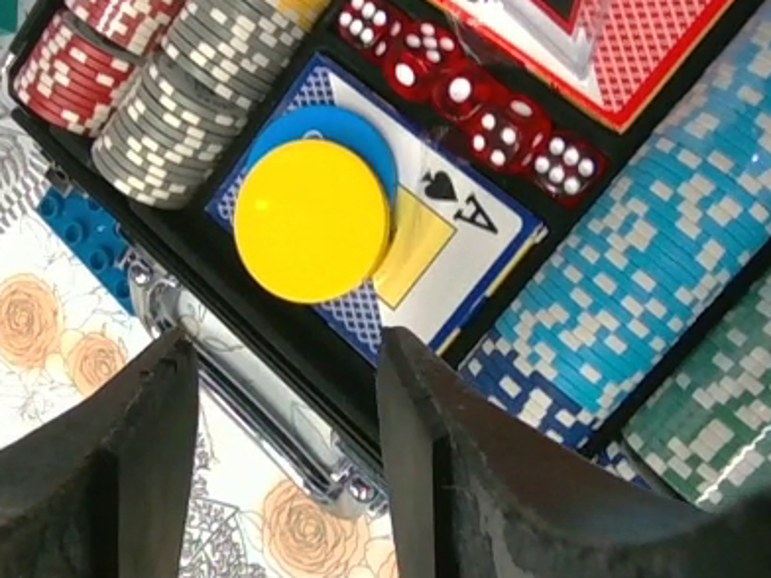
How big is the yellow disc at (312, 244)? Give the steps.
Physical size ≈ 4.9 cm
Endpoints: (312, 140), (312, 301)
Size in the image = 301 - 140 = 161 px
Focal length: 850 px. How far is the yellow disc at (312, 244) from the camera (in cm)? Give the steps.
Depth = focal length * physical size / size in the image = 850 * 4.9 / 161 = 25.9 cm
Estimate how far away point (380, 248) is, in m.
0.25
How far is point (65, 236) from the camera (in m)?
0.33
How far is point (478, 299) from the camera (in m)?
0.25
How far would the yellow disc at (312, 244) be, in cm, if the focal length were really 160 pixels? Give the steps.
Depth = focal length * physical size / size in the image = 160 * 4.9 / 161 = 4.9 cm
